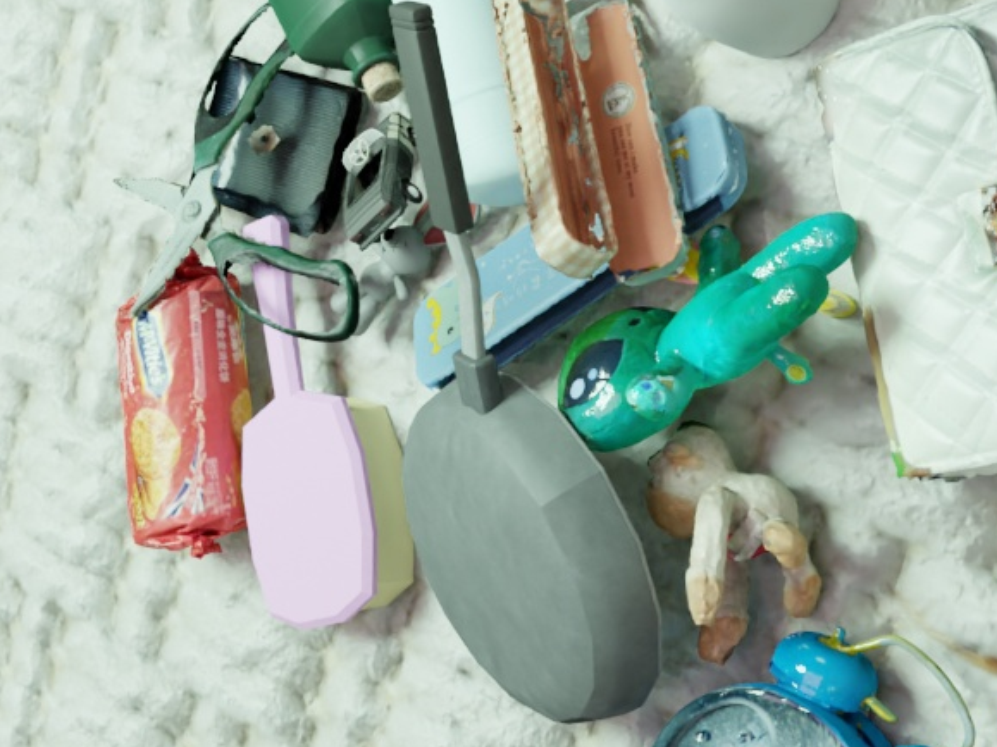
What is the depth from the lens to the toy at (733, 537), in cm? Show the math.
Opposite edges: (674, 430), (744, 634)
Real span across the view ≈ 9.9 cm
Apparent span = √((744 - 674)² + (634 - 430)²) = 216 px
Focal length ≈ 1580 px
Distance from the camera = focal length · real span / apparent span = 1580 · 9.9 / 216 = 72.4 cm
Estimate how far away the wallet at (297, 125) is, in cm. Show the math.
Opposite edges: (194, 129), (342, 169)
Real span across the view ≈ 9.0 cm
Apparent span = √((342 - 194)² + (169 - 129)²) = 153 px
Distance from the camera = focal length · real span / apparent span = 1580 · 9.0 / 153 = 92.9 cm
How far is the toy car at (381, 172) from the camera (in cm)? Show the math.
Opposite edges: (365, 130), (382, 240)
Real span across the view ≈ 6.0 cm
Apparent span = √((382 - 365)² + (240 - 130)²) = 111 px
Distance from the camera = focal length · real span / apparent span = 1580 · 6.0 / 111 = 85.4 cm
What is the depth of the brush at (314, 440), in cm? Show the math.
Opposite edges: (283, 268), (324, 627)
Real span across the view ≈ 20.2 cm
Apparent span = √((324 - 283)² + (627 - 268)²) = 361 px
Distance from the camera = focal length · real span / apparent span = 1580 · 20.2 / 361 = 88.4 cm
